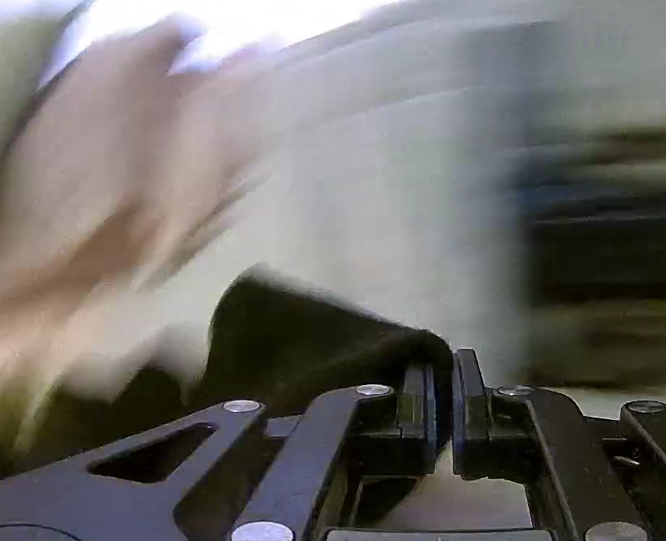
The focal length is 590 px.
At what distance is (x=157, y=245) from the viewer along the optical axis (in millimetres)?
579

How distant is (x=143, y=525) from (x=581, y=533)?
4.8 cm

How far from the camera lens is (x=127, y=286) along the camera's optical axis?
561mm

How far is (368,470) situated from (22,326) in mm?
579

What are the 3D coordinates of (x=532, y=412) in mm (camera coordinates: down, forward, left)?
(23, 88, -31)

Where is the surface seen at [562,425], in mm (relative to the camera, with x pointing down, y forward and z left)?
(24, 82, -33)

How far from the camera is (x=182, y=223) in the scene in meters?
0.598

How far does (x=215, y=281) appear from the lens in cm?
50.2

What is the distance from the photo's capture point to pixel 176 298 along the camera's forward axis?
50.8 cm

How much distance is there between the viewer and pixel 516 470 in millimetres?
89

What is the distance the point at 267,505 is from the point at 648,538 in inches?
1.68

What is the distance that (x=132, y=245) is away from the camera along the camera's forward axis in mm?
577

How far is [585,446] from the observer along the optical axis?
75 millimetres

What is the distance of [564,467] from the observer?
69 mm

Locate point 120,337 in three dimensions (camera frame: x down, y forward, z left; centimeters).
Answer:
(6.0, 49.4, 18.6)
